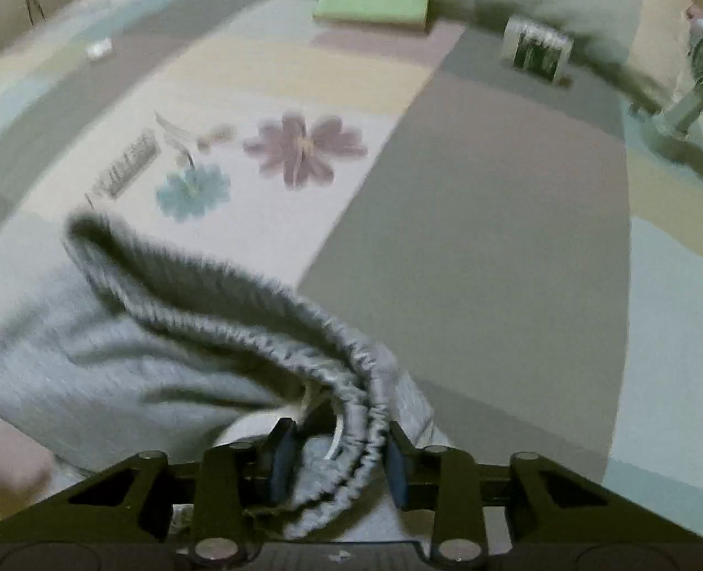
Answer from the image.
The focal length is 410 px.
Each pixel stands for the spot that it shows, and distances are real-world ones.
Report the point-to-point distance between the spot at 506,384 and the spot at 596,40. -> 51.5 cm
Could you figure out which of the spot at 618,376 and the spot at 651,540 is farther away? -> The spot at 618,376
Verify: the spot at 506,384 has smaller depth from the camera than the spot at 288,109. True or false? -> True
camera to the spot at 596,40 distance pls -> 42.7 cm
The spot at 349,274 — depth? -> 28.6 cm
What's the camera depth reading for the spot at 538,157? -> 35.9 cm
